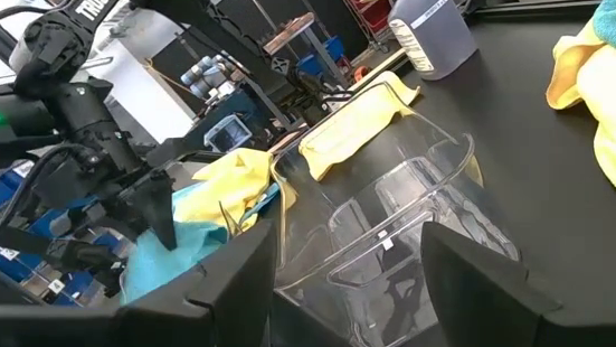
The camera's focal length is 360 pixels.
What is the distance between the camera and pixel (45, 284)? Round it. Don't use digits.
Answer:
Three hundred forty-four centimetres.
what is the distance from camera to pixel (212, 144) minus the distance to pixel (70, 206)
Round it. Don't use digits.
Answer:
Two hundred sixty-four centimetres.
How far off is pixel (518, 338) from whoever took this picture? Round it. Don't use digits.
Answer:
Six centimetres.
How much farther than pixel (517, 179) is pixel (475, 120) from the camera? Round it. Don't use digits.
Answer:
Twelve centimetres.
